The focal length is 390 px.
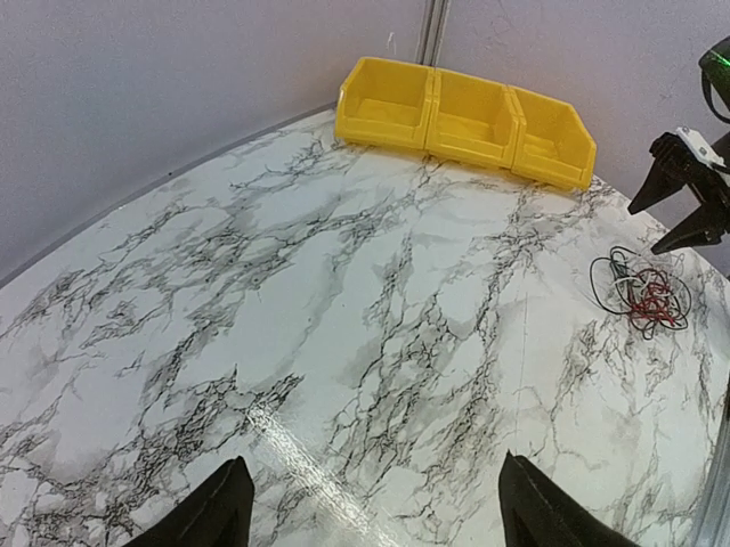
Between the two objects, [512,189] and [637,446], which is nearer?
[637,446]

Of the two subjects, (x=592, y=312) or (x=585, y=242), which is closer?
(x=592, y=312)

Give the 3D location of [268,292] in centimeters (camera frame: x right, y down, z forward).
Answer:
(-9.7, 1.0, 35.2)

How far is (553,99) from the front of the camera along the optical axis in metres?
0.539

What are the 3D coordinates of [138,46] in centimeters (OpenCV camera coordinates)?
(-26.1, -26.2, 32.0)

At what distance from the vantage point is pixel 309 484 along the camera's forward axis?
9.93 inches

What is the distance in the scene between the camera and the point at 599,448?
0.923 ft

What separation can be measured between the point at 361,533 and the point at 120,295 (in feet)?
1.018

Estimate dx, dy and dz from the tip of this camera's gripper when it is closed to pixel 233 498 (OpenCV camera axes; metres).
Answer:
(-0.035, 0.001, -0.012)

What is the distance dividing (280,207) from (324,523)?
325 mm

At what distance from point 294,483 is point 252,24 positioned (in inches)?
20.37

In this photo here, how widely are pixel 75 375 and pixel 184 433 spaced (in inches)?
5.03

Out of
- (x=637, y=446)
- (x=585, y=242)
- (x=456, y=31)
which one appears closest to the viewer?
(x=637, y=446)

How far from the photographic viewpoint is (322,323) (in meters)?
0.338

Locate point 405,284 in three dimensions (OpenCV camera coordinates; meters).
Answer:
(0.032, 0.003, 0.374)

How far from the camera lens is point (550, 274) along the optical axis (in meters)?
0.402

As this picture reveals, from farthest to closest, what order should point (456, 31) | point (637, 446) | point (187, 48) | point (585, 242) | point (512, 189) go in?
point (456, 31) > point (512, 189) > point (585, 242) > point (187, 48) > point (637, 446)

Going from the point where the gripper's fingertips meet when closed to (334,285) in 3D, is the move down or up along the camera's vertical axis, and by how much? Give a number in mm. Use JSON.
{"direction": "up", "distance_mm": 49}

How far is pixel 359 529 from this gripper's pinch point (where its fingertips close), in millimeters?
189

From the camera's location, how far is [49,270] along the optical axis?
0.336m

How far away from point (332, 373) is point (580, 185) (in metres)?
0.417

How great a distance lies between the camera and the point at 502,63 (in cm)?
61.2

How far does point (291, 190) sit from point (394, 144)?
150 millimetres

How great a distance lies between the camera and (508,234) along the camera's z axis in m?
0.434

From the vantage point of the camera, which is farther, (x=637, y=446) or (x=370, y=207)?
(x=370, y=207)

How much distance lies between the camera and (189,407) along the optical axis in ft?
0.905

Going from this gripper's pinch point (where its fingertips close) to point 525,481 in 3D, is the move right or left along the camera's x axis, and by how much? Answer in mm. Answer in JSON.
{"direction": "right", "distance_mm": 34}
